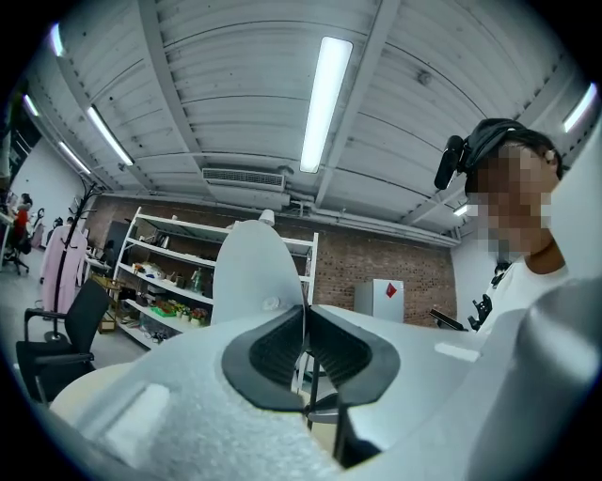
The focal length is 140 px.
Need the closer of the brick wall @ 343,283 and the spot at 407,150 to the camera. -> The spot at 407,150.
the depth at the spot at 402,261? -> 7.9 feet.
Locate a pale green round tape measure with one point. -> No pale green round tape measure visible.
